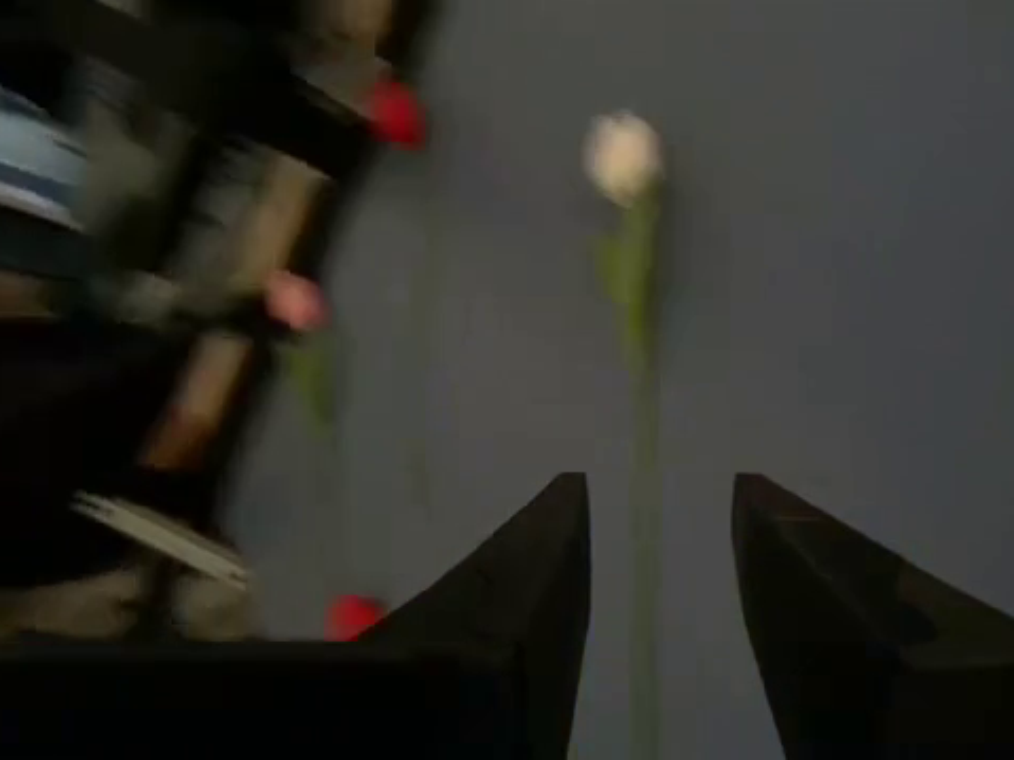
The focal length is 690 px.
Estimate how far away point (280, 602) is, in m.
0.543
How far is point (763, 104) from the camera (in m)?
0.331
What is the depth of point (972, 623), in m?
0.062
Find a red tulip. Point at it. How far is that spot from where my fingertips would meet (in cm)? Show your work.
Where the fingertips would meet: at (667, 500), depth ≈ 10.9 cm
Red tulip: at (394, 111), depth ≈ 51.9 cm
Ahead = object depth - fingertip depth = 51.9 - 10.9 = 41.0 cm
Right of the fingertips ≈ -16.7 cm
Down from the fingertips ≈ -22.5 cm
Distance = √(ahead² + right² + down²) = √(41.0² + (-16.7)² + (-22.5)²) = 49.7 cm
